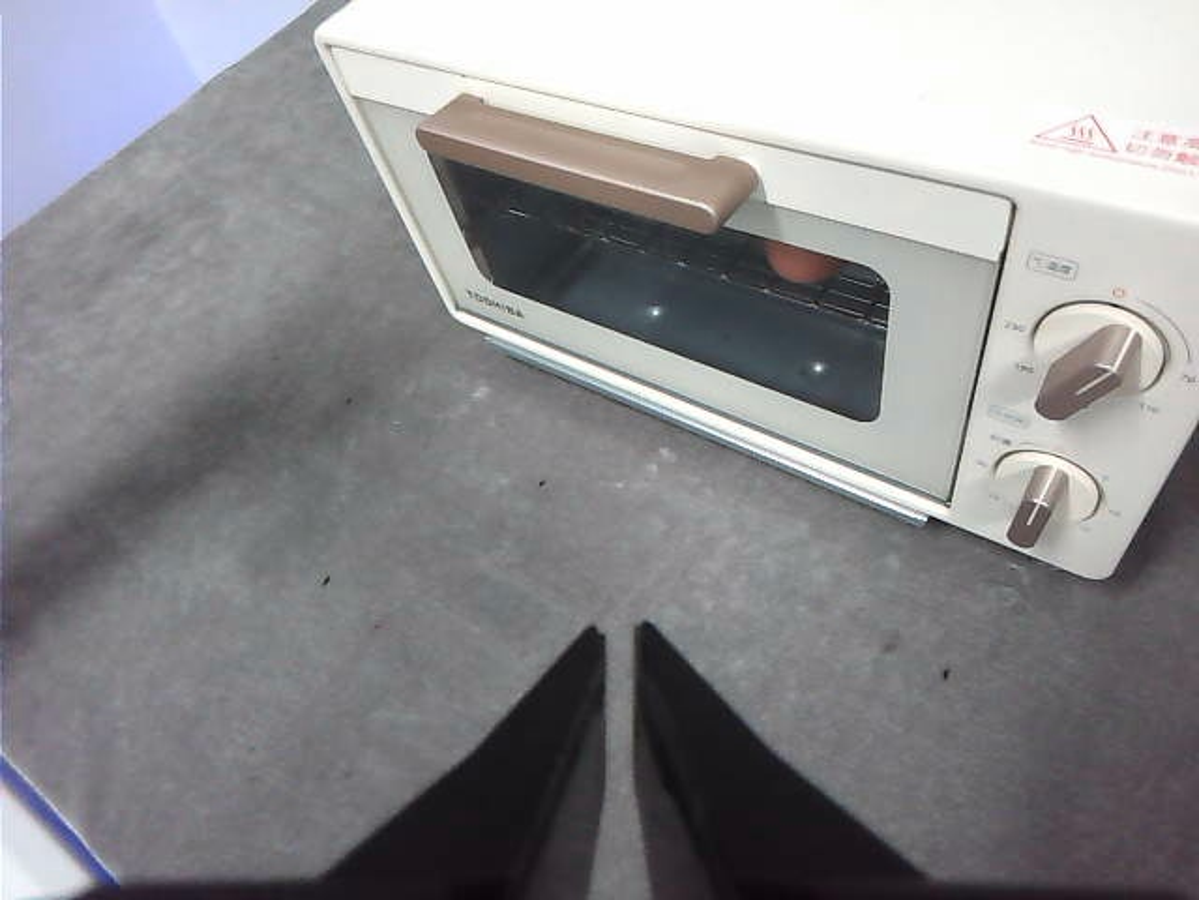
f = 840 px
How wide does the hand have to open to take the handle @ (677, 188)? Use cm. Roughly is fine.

2 centimeters.

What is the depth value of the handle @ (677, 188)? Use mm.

279 millimeters.

